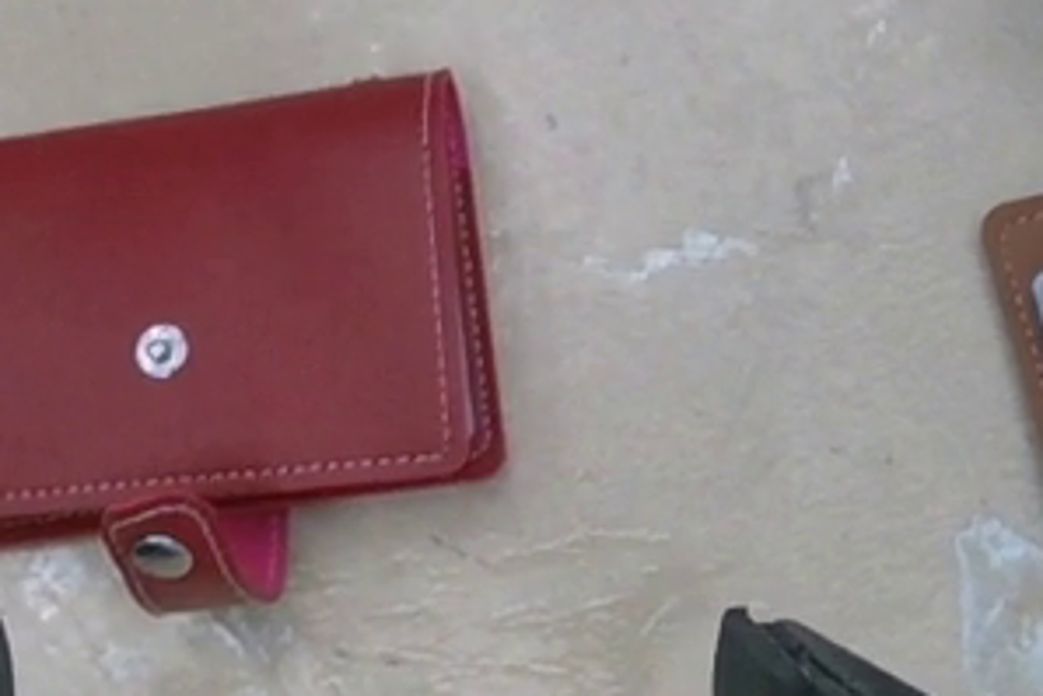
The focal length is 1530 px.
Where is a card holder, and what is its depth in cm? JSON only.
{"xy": [187, 281], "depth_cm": 26.7}
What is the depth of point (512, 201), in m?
0.280
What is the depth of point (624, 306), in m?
0.271
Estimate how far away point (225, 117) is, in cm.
27.6
